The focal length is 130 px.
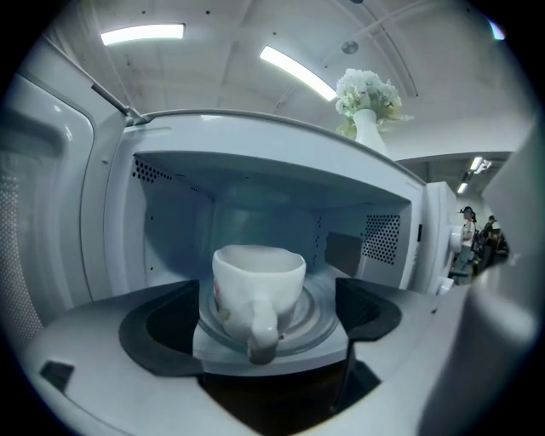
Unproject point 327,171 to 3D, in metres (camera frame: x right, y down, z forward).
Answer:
(0.041, -0.035, 0.089)

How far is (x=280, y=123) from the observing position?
0.266 ft

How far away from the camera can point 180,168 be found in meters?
0.107

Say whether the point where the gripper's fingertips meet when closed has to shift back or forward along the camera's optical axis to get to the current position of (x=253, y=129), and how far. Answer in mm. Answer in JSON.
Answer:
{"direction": "back", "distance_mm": 31}

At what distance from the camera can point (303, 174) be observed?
102 mm

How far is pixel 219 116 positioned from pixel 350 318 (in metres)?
0.177

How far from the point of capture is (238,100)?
2.568m

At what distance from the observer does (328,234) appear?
29.3cm

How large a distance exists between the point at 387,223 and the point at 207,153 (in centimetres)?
22.0

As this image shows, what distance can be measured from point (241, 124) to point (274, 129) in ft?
0.078

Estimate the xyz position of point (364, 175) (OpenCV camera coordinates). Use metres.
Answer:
(0.079, -0.036, 0.094)

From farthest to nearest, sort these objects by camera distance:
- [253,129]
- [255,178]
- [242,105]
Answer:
[242,105] > [255,178] > [253,129]

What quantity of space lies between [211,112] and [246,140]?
36 mm

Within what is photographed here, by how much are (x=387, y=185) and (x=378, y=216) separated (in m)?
0.079

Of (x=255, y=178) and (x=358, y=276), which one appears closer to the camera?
(x=255, y=178)

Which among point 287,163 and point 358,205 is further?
point 358,205

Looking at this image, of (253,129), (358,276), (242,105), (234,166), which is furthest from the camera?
(242,105)

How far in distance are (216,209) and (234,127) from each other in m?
0.280

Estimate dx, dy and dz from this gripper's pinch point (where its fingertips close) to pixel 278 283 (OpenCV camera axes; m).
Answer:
(-0.002, 0.002, -0.009)

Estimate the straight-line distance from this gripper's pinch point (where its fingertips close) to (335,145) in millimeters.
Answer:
121

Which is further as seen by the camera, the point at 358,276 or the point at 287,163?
the point at 358,276

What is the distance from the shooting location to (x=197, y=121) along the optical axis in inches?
2.85

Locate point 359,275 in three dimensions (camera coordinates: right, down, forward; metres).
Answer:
(0.142, 0.094, 0.175)

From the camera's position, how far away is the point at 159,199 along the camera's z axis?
0.116 metres

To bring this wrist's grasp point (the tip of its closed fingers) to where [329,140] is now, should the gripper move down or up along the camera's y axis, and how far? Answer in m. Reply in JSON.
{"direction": "up", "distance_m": 0.115}

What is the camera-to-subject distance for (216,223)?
1.085 feet

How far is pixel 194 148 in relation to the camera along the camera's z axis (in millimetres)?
75
